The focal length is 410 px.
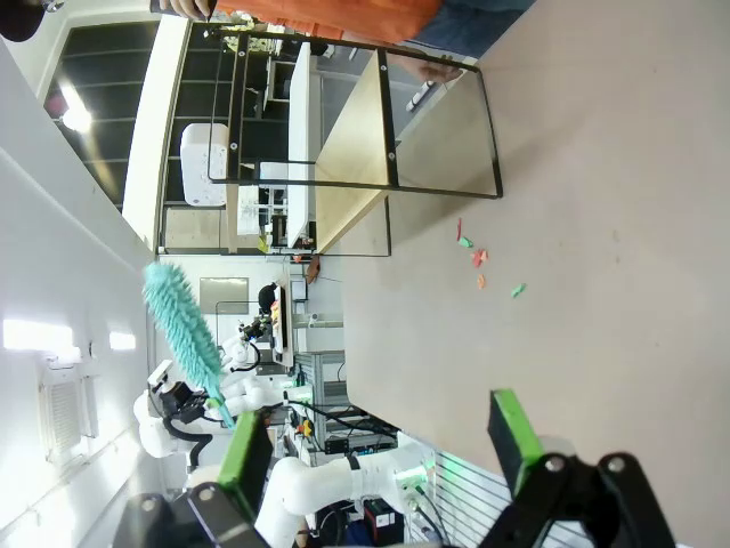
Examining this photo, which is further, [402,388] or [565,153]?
[402,388]

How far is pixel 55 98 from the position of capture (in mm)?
4309

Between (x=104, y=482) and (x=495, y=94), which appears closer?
(x=495, y=94)

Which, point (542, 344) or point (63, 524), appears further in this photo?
point (63, 524)

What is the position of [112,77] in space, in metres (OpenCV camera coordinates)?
(-3.835, -3.106, 4.818)

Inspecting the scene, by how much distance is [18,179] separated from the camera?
1.863 meters

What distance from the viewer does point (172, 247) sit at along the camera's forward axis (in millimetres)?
5352

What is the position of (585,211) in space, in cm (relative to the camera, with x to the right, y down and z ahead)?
(22.6, -7.3, 37.6)

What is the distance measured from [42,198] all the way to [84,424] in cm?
185.5

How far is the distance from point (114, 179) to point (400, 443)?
5.442 metres

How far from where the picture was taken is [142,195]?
16.113 ft

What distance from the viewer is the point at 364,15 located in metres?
0.595

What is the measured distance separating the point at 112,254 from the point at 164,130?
7.537ft

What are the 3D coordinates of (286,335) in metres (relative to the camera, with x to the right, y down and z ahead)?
(-0.463, 0.307, 2.364)

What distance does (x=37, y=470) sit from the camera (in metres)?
1.807

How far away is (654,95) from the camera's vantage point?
274mm

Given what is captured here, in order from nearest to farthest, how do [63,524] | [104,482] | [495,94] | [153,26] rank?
1. [495,94]
2. [63,524]
3. [104,482]
4. [153,26]

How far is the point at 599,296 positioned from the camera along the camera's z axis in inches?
14.24

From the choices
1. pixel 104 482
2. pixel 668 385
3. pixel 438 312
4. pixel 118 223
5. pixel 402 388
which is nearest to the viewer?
pixel 668 385

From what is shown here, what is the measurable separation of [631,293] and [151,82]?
6.535 metres

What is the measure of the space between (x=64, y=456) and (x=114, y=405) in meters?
1.298

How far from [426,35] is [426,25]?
0.032m

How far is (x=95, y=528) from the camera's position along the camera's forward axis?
94.01 inches
